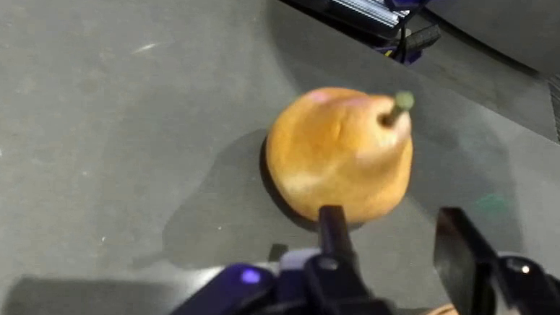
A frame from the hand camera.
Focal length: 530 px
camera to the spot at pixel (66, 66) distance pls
25 cm
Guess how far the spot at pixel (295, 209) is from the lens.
25 cm
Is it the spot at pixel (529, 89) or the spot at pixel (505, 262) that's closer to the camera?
the spot at pixel (505, 262)
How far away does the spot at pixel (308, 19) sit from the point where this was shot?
34 cm
